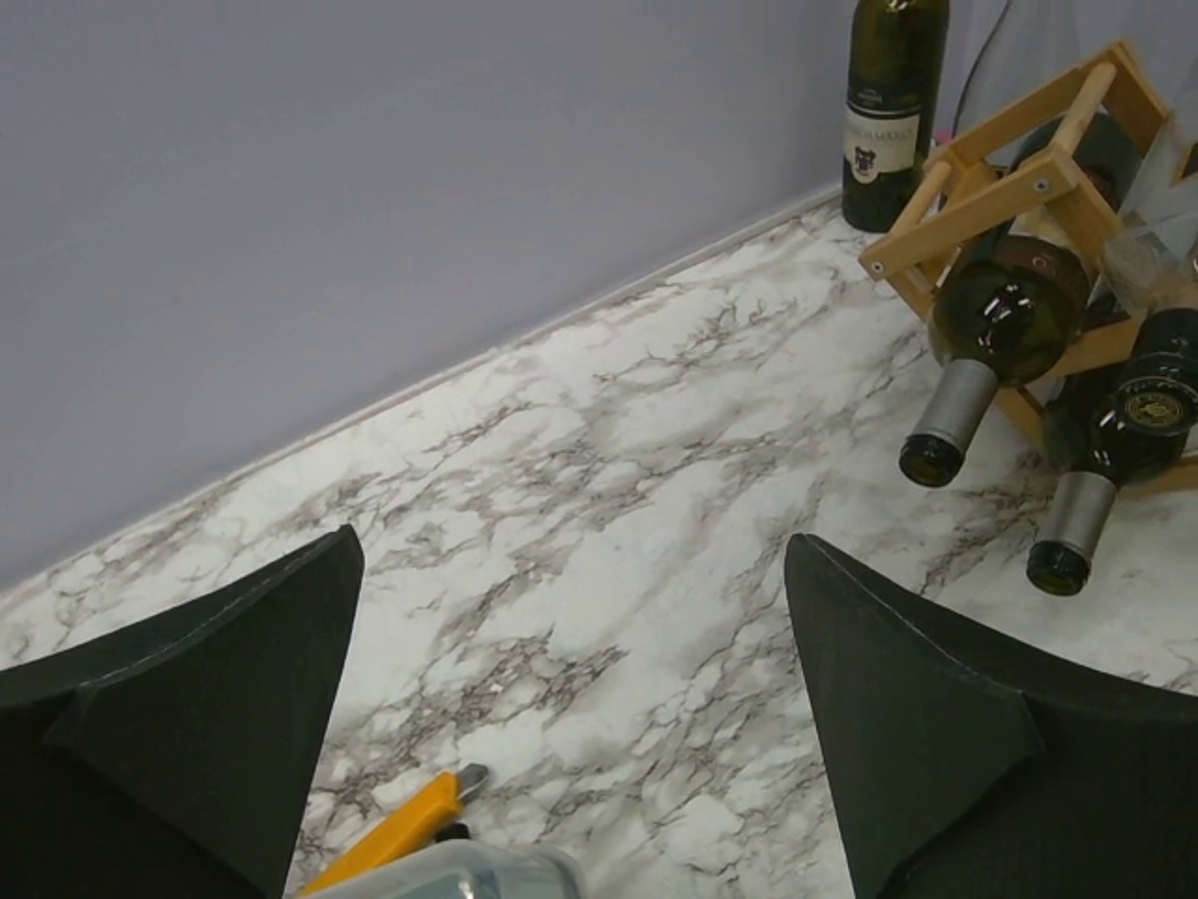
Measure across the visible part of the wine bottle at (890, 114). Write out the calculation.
Physical size: about 7.1 cm
Opposite edges: (846, 111), (932, 117)
Apparent size = sqrt((932 - 846)^2 + (117 - 111)^2) = 86 px
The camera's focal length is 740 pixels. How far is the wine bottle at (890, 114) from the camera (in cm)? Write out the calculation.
Distance = focal length * physical size / apparent size = 740 * 7.1 / 86 = 61.1 cm
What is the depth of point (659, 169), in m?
0.677
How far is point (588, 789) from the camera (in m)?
0.443
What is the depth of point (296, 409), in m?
0.667
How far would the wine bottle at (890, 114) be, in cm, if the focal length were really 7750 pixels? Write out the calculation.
Distance = focal length * physical size / apparent size = 7750 * 7.1 / 86 = 639.8 cm
